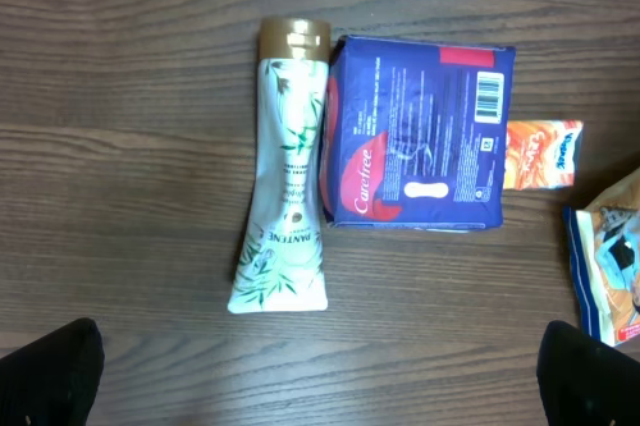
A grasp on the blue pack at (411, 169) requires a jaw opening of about 11.8 cm.
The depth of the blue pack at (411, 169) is 27.1 cm.
